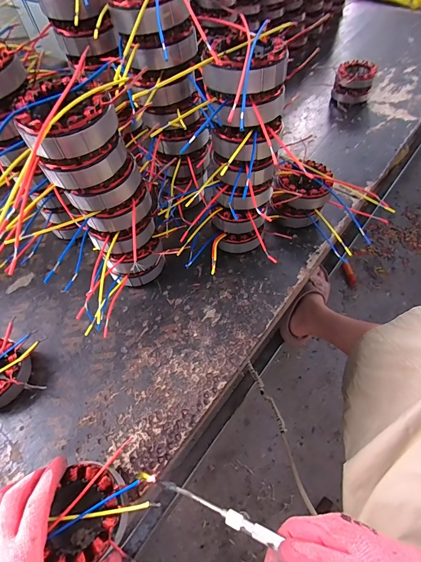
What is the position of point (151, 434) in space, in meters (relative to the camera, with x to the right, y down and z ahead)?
(-0.069, 0.179, 0.360)

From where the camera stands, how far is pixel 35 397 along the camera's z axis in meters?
0.39

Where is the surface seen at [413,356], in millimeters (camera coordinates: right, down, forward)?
(333, 124, 505)

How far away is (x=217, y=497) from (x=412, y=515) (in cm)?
52.7

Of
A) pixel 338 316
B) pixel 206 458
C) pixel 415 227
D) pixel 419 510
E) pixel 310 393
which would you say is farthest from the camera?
pixel 415 227

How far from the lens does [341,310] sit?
1.02 m

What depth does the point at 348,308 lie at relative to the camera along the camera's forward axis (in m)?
1.02

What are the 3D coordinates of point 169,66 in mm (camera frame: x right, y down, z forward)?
(-50, -261, 376)

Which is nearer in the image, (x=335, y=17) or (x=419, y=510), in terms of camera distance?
(x=419, y=510)

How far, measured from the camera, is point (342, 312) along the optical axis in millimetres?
1016

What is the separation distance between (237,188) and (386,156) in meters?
0.39

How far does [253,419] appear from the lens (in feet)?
2.85

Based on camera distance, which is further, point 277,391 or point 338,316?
point 277,391

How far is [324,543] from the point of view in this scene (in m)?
0.25

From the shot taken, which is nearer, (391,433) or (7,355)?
(7,355)

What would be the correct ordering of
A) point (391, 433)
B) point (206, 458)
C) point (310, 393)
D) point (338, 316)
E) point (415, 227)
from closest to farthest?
point (391, 433) < point (338, 316) < point (206, 458) < point (310, 393) < point (415, 227)

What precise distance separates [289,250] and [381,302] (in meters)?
0.69

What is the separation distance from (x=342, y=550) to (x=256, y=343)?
21.8 centimetres

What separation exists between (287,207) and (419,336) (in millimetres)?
317

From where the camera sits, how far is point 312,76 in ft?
2.71

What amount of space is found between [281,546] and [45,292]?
440 millimetres

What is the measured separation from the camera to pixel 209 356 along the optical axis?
0.41 m

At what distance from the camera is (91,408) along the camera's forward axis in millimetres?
382
